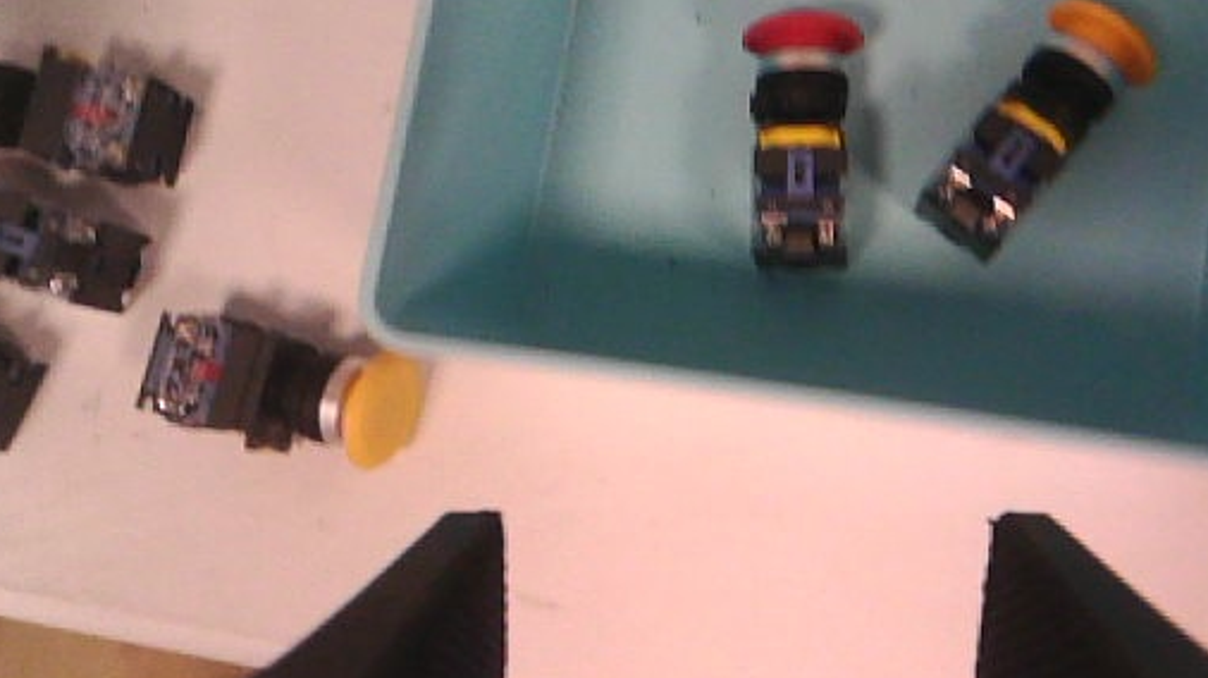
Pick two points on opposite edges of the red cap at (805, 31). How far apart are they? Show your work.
True size ≈ 3.6 cm
Edge pixels: (746, 31), (863, 31)
Size in pixels = 863 − 746 = 117 px
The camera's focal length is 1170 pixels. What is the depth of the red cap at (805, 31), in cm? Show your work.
Distance = focal length × true size ÷ size in pixels = 1170 × 3.6 ÷ 117 = 36.0 cm
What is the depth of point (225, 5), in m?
0.42
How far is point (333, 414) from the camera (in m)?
0.37
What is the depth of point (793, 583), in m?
0.38
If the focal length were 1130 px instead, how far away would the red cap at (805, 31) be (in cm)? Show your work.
Distance = focal length × true size ÷ size in pixels = 1130 × 3.6 ÷ 117 = 34.8 cm
